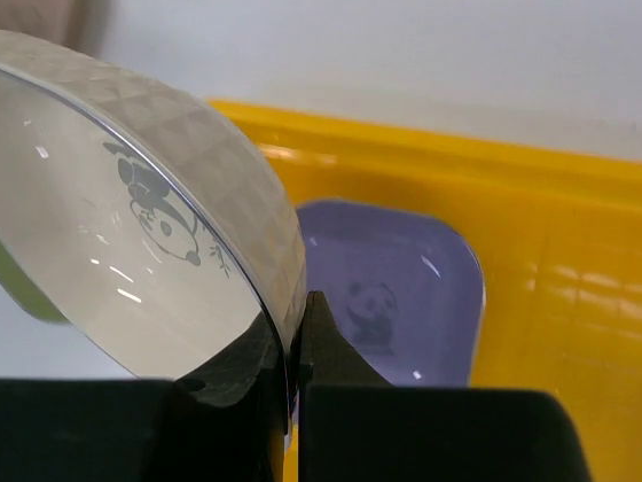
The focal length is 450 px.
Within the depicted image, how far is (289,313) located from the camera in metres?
0.11

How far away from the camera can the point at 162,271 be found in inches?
7.21

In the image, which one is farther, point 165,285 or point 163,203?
point 165,285

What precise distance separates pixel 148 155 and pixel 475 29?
0.974ft

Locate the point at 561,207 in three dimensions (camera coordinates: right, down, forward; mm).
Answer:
(163, -23, 305)

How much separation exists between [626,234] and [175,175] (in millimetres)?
314

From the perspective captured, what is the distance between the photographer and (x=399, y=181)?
0.32 meters

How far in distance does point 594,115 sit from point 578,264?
0.10 metres

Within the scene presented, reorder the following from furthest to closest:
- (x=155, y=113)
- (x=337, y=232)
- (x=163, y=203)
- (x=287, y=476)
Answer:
(x=337, y=232), (x=163, y=203), (x=155, y=113), (x=287, y=476)

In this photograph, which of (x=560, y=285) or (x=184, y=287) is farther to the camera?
(x=560, y=285)

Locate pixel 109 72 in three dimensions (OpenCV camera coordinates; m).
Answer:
(-0.052, -0.041, 0.109)

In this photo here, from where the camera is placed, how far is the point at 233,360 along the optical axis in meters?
0.09

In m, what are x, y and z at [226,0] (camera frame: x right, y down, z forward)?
(-0.072, -0.182, 0.338)

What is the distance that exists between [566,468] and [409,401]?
11mm

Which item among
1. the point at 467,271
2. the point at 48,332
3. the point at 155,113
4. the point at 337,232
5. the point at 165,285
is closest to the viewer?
the point at 155,113

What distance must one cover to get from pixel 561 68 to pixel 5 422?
35.8cm

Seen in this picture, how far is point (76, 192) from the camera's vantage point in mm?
172

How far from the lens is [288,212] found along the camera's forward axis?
127 mm

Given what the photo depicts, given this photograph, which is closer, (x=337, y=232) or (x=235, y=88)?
(x=337, y=232)

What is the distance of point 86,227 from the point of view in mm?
182

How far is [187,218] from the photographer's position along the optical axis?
161mm

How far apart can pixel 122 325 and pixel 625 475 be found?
0.34 m

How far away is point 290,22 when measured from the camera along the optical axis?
33.2cm
